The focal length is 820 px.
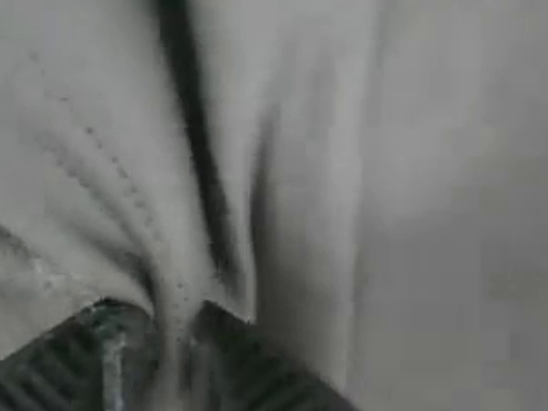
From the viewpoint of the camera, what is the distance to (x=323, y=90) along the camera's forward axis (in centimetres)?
12.2

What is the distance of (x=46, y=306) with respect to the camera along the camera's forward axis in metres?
0.137

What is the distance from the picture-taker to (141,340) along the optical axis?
0.124 m

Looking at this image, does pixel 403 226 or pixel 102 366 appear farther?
pixel 403 226

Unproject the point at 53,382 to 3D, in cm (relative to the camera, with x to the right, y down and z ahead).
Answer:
(-2.9, 2.3, 10.5)

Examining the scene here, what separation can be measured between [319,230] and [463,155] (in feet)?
0.082

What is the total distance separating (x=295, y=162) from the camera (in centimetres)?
12.7

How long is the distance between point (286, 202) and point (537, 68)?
42 millimetres

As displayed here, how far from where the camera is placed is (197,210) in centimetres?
12.9

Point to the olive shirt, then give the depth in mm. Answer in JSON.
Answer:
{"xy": [481, 113], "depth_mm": 128}

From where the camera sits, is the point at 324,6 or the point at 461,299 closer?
the point at 324,6

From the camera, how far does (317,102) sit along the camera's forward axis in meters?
0.123

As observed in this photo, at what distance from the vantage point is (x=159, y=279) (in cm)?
13.1

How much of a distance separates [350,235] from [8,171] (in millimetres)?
55

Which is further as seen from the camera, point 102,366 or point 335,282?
point 335,282

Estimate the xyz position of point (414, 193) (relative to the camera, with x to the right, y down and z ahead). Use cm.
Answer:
(2.2, -0.2, 13.3)

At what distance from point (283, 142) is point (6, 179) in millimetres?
43

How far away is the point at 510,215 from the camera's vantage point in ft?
0.443
